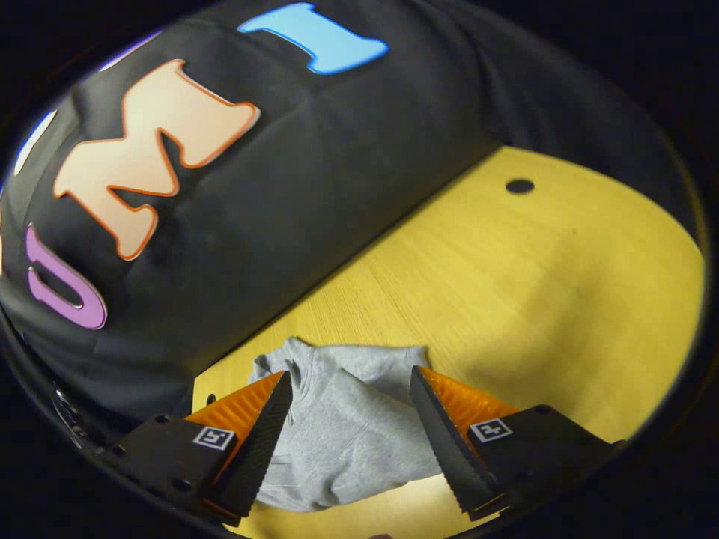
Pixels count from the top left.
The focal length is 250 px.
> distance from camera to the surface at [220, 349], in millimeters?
514mm
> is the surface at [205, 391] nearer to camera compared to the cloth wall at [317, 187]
no
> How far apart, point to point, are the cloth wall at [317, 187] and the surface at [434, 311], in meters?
0.294m
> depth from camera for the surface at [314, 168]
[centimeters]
36.7cm
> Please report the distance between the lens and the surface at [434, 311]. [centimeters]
31.0cm
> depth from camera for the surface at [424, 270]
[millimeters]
367mm
